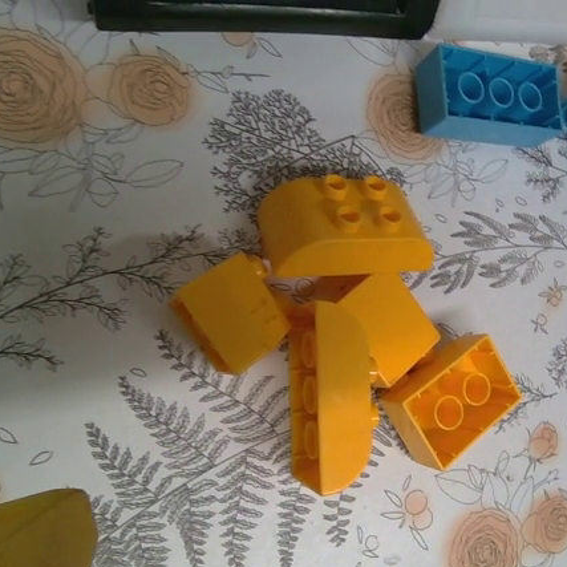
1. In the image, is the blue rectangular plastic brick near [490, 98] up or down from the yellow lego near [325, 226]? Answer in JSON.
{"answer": "up"}
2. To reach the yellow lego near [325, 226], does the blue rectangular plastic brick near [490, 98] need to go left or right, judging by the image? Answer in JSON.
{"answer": "left"}
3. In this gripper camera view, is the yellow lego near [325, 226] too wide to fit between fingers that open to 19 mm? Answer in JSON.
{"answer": true}
